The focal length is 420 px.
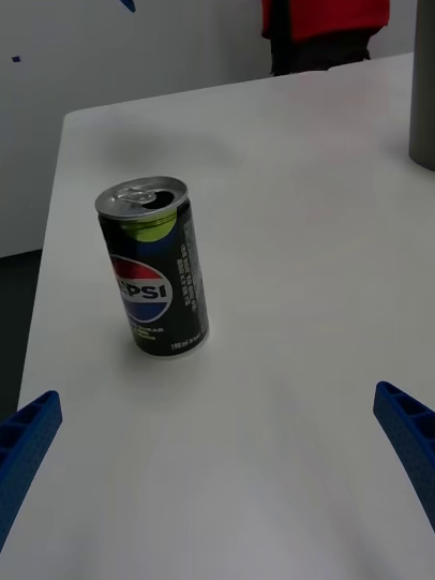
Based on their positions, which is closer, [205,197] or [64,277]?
[64,277]

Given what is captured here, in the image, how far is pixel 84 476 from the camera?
8.22 inches

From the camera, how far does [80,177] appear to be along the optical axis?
1.795ft

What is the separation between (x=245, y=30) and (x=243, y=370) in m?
1.59

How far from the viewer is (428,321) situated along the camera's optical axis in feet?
0.91

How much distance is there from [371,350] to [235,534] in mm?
136

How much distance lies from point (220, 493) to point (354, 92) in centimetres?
77.6

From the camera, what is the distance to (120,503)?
196 millimetres

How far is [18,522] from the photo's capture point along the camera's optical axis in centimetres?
19.4

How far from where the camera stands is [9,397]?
1307 mm

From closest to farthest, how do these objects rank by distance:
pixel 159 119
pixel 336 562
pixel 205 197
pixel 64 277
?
pixel 336 562 < pixel 64 277 < pixel 205 197 < pixel 159 119

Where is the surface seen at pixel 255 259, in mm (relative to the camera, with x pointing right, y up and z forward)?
(32, 25, 351)

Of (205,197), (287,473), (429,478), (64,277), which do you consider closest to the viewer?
(429,478)

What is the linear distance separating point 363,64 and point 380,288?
0.86m

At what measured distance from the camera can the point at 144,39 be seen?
1.46m

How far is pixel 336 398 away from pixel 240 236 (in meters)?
0.19

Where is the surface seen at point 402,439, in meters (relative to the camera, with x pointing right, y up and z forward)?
(0.054, -0.043, 0.123)

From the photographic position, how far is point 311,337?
0.27 m

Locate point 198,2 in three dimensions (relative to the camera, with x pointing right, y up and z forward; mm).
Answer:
(-65, 1001, 1428)

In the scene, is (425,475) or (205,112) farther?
(205,112)

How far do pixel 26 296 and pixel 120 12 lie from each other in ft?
3.69

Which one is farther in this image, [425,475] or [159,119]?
[159,119]

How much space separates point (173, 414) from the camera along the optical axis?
0.769 feet
